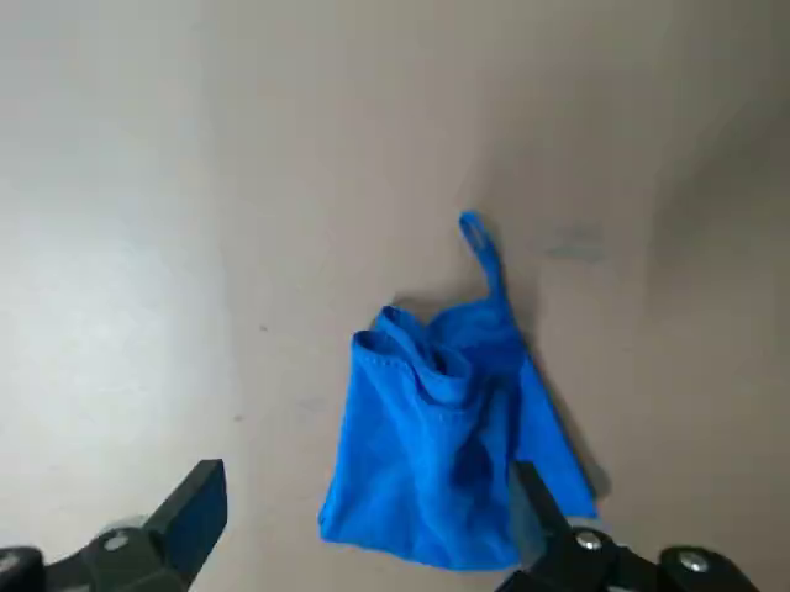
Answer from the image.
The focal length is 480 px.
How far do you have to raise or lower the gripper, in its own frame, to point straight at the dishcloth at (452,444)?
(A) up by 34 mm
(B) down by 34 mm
B

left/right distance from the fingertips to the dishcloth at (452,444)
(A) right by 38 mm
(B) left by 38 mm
A

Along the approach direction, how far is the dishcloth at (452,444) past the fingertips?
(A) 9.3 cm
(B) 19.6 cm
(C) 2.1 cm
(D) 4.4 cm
A

